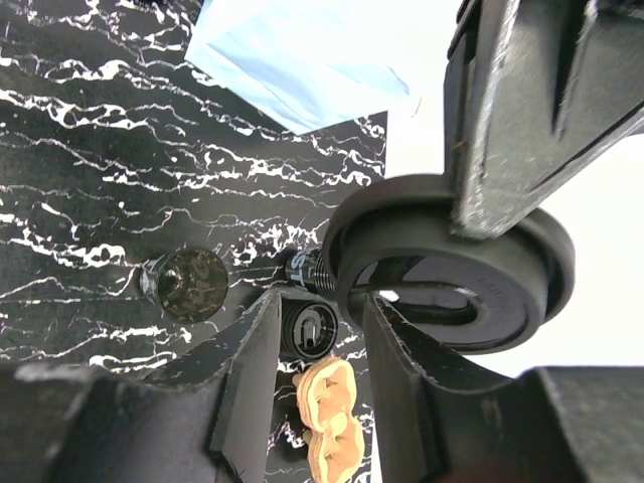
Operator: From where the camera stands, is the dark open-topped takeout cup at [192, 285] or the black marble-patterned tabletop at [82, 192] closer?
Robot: the black marble-patterned tabletop
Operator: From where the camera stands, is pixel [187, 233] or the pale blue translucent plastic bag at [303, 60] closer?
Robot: the pale blue translucent plastic bag at [303, 60]
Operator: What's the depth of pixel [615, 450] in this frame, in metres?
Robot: 0.030 m
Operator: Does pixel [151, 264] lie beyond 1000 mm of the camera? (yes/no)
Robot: no
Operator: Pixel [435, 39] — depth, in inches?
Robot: 19.2 in
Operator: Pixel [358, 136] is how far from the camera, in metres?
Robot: 0.765 m
